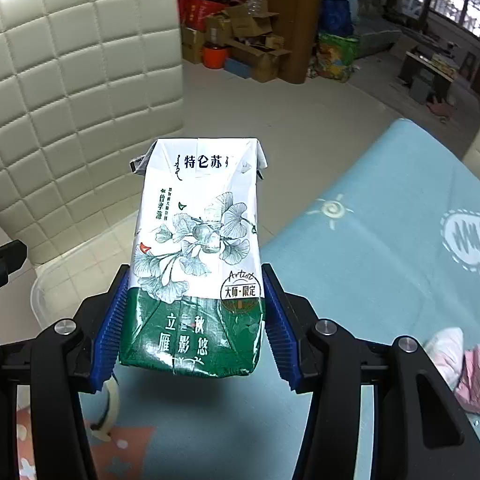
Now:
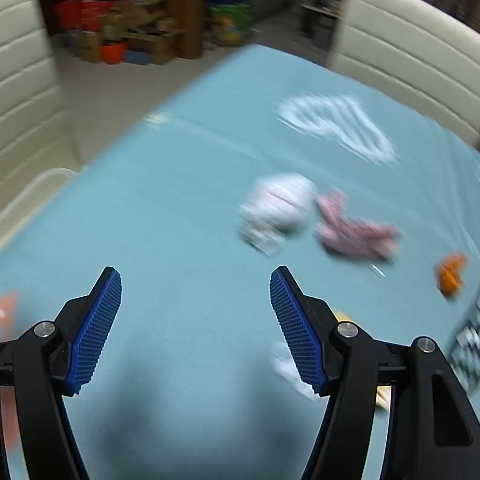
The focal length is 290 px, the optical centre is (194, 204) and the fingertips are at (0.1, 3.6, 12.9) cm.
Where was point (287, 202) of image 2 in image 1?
[451, 367]
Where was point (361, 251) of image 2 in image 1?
[475, 407]
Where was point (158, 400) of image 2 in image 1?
out of view
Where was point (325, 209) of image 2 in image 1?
[467, 367]
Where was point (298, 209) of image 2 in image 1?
[455, 372]
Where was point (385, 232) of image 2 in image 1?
out of view
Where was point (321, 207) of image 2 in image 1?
[465, 365]
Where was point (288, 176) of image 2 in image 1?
[453, 331]
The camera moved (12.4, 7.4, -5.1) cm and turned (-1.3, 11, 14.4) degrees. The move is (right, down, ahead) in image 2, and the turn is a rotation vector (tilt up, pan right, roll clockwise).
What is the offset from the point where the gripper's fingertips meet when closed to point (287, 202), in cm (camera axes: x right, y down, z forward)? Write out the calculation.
In image 1: (451, 367)
Lens distortion: too large to triangulate
Depth by eye ≈ 22.1 cm
Right of the camera ≈ 7.3 cm
Down from the camera ≈ -0.1 cm
From the fingertips = (right, down, depth) - fingertips = (7.3, -0.1, 22.1) - (0.1, 3.6, 12.9) = (7.2, -3.7, 9.2) cm
Between the fingers? no
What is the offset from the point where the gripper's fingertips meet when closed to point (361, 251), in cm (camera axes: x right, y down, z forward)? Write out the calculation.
In image 1: (475, 407)
Lens distortion: too large to triangulate
Depth by eye ≈ 21.4 cm
Right of the camera ≈ 14.1 cm
Down from the camera ≈ 4.0 cm
From the fingertips = (right, down, depth) - fingertips = (14.1, 4.0, 21.4) - (0.1, 3.6, 12.9) = (14.0, 0.4, 8.5) cm
Between the fingers? no
